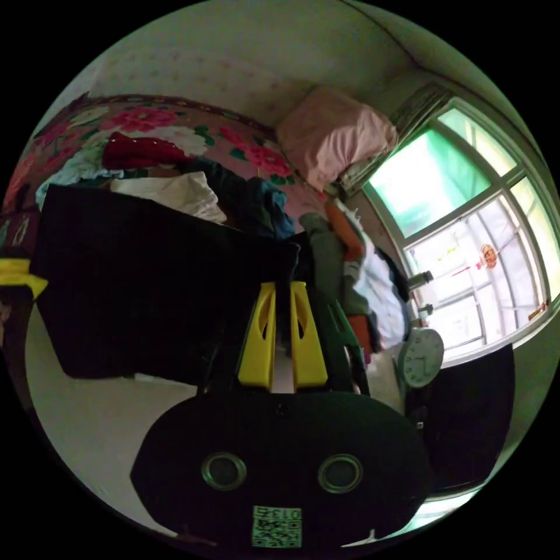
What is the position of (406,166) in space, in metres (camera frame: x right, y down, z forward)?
(1.823, -1.757, 1.609)

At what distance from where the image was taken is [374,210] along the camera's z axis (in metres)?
1.905

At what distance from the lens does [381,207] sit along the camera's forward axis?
1919 mm

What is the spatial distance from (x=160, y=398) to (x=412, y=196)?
297.2 cm

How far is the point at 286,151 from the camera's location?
1.817 meters

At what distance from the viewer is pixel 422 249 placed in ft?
5.721

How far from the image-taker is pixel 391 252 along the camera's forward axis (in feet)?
6.015

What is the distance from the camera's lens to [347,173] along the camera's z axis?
180.5 cm

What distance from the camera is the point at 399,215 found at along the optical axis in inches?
73.36

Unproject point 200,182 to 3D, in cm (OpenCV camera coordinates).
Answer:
(-41.1, -52.2, 67.2)

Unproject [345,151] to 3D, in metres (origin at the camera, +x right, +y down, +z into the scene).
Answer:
(0.795, -1.697, 1.583)

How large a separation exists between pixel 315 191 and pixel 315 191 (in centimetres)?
1.4

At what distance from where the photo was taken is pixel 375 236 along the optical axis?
193.2cm

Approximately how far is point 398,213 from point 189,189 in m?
2.508

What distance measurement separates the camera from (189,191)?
661 mm
